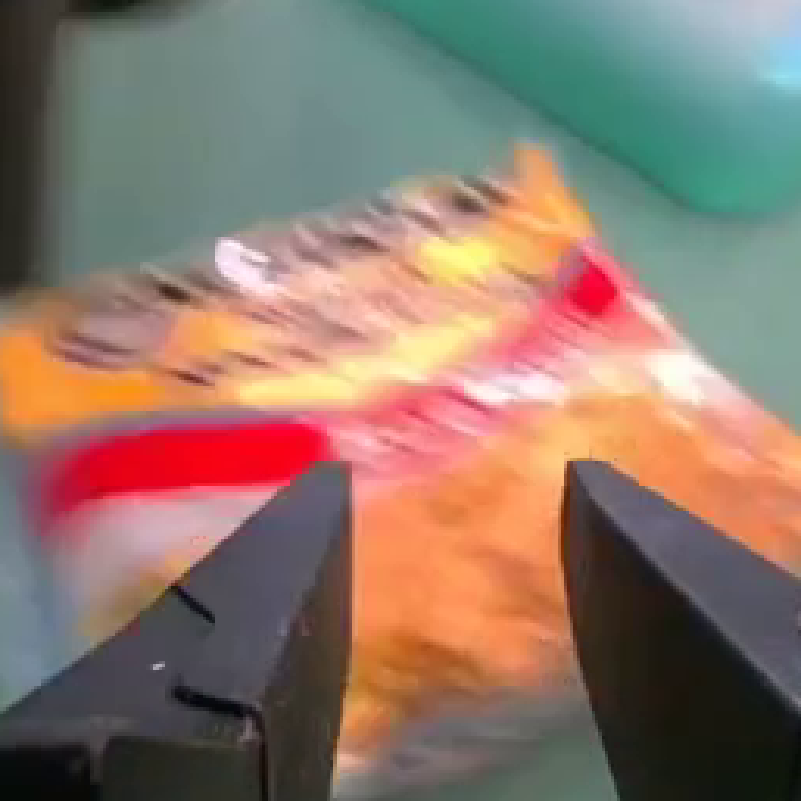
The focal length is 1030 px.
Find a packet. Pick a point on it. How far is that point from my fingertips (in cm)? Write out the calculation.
Where the fingertips would meet: pixel (485, 526), depth ≈ 10.9 cm
Packet: pixel (412, 335), depth ≈ 18.3 cm
Ahead = object depth - fingertip depth = 18.3 - 10.9 = 7.4 cm
Right of the fingertips ≈ -0.6 cm
Down from the fingertips ≈ -2.2 cm
Total distance = sqrt(ahead^2 + right^2 + down^2) = sqrt(7.4^2 + (-0.6)^2 + (-2.2)^2) = 7.7 cm
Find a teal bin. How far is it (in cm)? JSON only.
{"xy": [718, 70], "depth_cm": 20.6}
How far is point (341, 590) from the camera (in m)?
0.091
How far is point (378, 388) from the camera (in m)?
0.176
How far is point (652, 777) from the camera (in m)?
0.082
